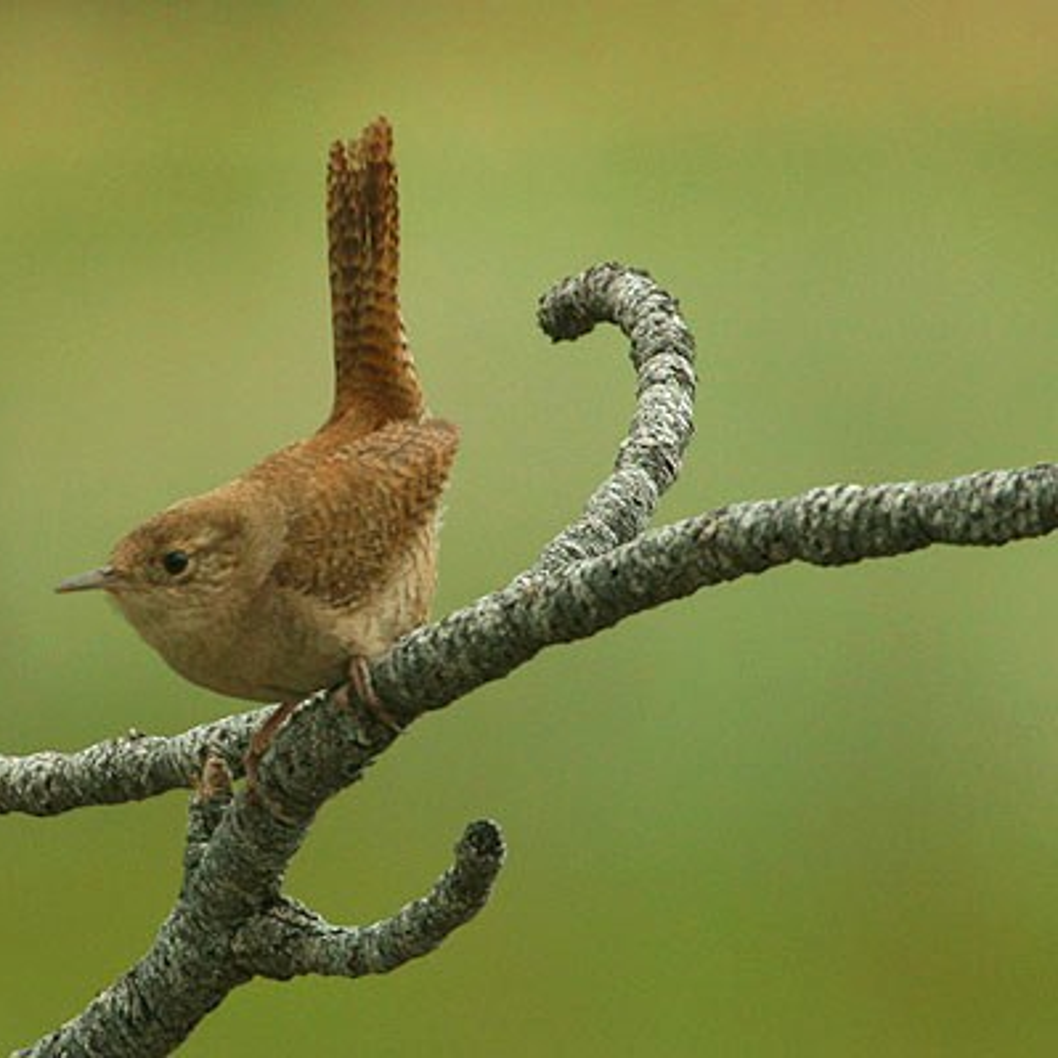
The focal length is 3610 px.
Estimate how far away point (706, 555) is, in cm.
41.2
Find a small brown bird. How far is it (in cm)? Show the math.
Location: (308, 502)
Edge pixels: (239, 693), (388, 125)
Size in the image = √((388 - 239)² + (693 - 125)²) = 587 px
Actual size ≈ 8.5 cm
Distance from the camera = focal length × actual size / size in the image = 3610 × 8.5 / 587 = 52.3 cm
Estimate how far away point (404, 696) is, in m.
0.448
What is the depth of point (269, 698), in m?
0.517
